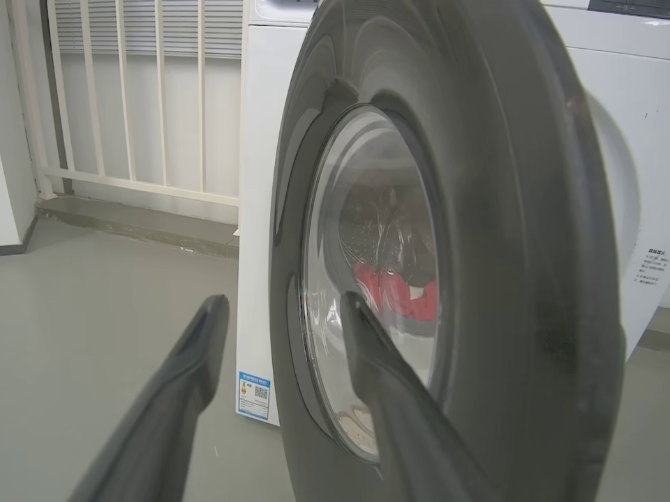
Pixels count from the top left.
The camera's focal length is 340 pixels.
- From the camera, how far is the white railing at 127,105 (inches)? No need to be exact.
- 54 inches
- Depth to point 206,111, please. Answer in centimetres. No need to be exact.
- 137 centimetres
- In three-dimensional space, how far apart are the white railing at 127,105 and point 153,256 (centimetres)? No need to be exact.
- 66 centimetres
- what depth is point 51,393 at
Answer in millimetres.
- 650 millimetres
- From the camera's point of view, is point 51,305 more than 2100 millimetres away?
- nope
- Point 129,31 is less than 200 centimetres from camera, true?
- yep
